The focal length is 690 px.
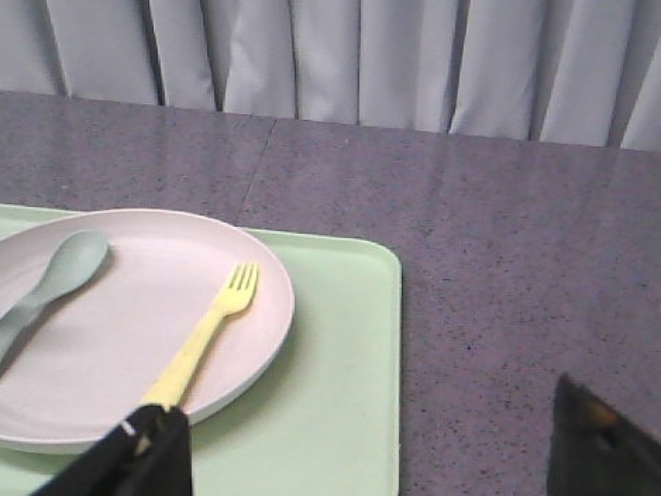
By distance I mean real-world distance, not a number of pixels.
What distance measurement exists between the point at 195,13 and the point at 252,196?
0.775 ft

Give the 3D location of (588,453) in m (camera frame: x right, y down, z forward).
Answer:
(0.036, 0.029, 0.097)

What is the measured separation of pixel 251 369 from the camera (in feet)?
1.406

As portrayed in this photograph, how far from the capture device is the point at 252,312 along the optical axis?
1.564 feet

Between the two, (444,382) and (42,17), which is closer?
(444,382)

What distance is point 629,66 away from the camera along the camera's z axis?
2.306 feet

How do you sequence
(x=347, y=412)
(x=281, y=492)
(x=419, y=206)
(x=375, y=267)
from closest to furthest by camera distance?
(x=281, y=492) < (x=347, y=412) < (x=375, y=267) < (x=419, y=206)

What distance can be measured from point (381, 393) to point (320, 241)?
163mm

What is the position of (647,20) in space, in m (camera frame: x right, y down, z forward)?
(0.309, -0.221, 0.675)

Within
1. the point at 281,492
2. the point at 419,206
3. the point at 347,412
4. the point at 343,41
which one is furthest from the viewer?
the point at 343,41

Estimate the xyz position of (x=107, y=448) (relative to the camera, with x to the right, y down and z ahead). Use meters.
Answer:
(-0.030, 0.027, 0.095)

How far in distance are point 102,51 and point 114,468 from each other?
0.733 m

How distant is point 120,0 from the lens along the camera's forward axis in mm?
719

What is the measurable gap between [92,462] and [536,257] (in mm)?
508

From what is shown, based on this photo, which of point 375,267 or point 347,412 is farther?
point 375,267

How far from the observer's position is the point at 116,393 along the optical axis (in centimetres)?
40.9

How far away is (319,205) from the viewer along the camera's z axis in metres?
0.614

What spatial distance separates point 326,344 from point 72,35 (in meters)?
0.483

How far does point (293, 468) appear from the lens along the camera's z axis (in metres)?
0.371

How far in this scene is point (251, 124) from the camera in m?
0.750

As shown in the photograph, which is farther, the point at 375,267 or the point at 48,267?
the point at 375,267

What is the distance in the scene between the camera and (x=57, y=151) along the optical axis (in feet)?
2.194

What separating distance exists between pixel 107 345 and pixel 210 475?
0.406 ft
